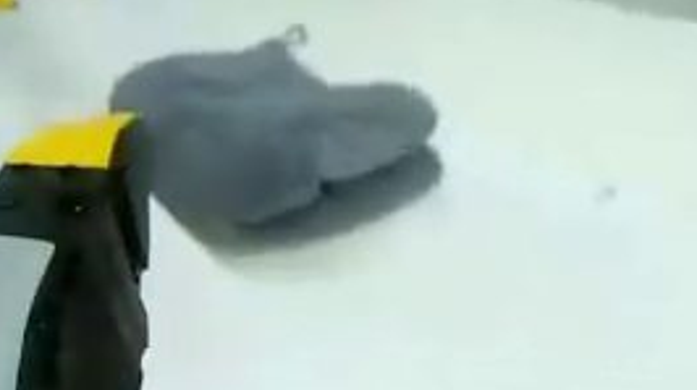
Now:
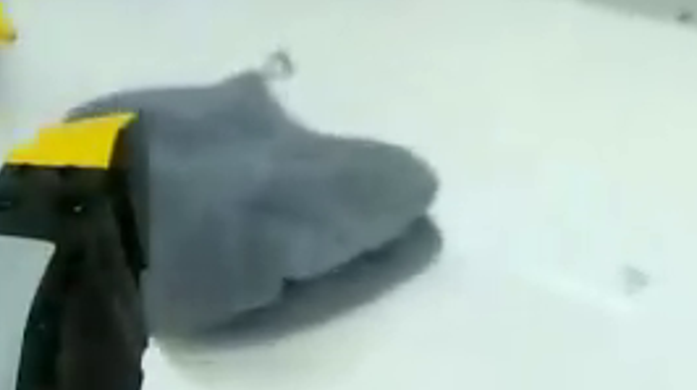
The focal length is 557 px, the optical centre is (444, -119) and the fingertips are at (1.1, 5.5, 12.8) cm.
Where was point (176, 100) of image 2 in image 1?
[207, 62]
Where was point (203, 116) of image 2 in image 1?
[234, 71]
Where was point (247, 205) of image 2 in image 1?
[290, 123]
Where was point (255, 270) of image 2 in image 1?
[300, 172]
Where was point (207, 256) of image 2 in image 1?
[260, 164]
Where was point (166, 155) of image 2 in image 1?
[207, 97]
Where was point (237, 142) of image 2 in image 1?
[268, 88]
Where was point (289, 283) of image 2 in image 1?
[325, 186]
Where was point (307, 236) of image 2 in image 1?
[340, 146]
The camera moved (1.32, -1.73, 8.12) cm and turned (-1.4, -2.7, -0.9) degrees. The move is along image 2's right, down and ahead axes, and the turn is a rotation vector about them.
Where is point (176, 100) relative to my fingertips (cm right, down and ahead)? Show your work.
In image 1: (207, 62)
Lens distortion: too large to triangulate
Depth ~ 30.4 cm
Right of the camera ~ -17.0 cm
Down from the camera ~ 13.9 cm
Offset = (right, down, depth) - fingertips = (-17.0, 13.9, 30.4) - (1.1, 5.5, 12.8) = (-18.1, 8.4, 17.6) cm
Between the fingers? no
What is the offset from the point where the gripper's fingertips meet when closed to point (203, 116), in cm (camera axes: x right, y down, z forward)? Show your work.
In image 1: (234, 71)
Lens distortion: too large to triangulate
Depth ~ 29.5 cm
Right of the camera ~ -14.8 cm
Down from the camera ~ 14.3 cm
Offset = (right, down, depth) - fingertips = (-14.8, 14.3, 29.5) - (1.1, 5.5, 12.8) = (-15.9, 8.8, 16.7) cm
Between the fingers? no
